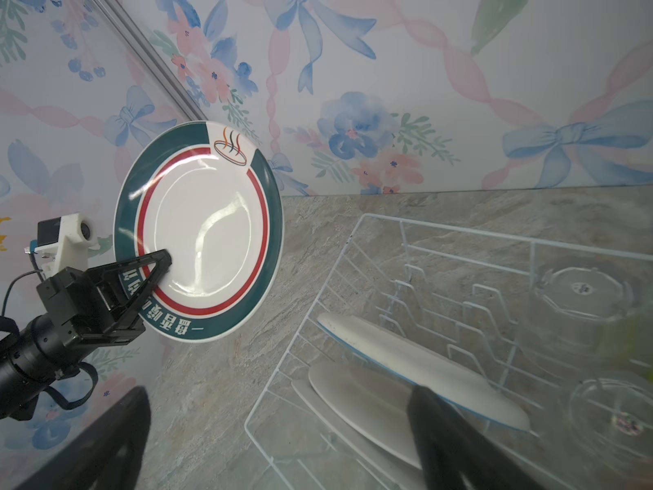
(1) How much distance separates the camera from pixel (32, 45) in mm? Just the number.
Solution: 413
(2) Check whether the distance from the camera to pixel (449, 333) is below 570 mm. (yes/no)
Solution: Yes.
(3) Does pixel (9, 199) appear closer to the camera than pixel (132, 375) in this picture? (yes/no)
Solution: Yes.
(4) What's the 3D distance pixel (176, 256) to pixel (132, 375) in mm? Just the number.
Solution: 517
(5) Estimate how far from the lens pixel (560, 193) is. [mm] Just the number.
Solution: 469
